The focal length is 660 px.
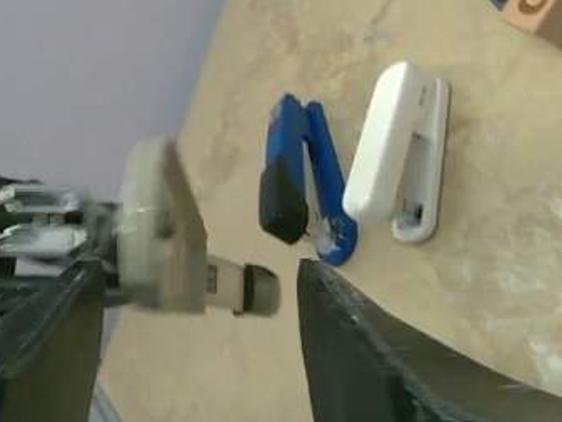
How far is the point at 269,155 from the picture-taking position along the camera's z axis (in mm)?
485

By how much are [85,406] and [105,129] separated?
2.291ft

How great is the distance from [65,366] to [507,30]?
35.0cm

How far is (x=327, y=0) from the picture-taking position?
0.583 metres

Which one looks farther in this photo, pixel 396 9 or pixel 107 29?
pixel 107 29

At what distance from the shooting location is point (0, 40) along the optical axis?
0.720 metres

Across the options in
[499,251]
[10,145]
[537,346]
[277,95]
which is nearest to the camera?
[537,346]

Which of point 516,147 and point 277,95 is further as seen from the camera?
point 277,95

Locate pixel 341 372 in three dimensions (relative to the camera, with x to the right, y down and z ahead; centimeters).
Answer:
(1.0, 2.7, 11.1)

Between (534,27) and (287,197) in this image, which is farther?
(287,197)

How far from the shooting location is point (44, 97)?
29.62 inches

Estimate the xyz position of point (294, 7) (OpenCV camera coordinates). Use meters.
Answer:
(0.012, -0.197, 0.636)

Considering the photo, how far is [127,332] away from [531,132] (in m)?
0.543

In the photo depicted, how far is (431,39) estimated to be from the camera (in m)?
0.449

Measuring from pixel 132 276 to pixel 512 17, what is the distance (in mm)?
285

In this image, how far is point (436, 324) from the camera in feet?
1.222

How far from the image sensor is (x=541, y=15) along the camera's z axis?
1.092 ft

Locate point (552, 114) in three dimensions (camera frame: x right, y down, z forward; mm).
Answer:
(137, -49, 349)

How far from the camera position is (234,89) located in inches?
27.71

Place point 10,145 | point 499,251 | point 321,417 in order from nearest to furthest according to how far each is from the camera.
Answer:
point 321,417, point 499,251, point 10,145

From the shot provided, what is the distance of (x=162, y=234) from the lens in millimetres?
139

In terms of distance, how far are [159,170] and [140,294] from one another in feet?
0.088

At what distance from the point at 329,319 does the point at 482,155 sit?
28.5 cm
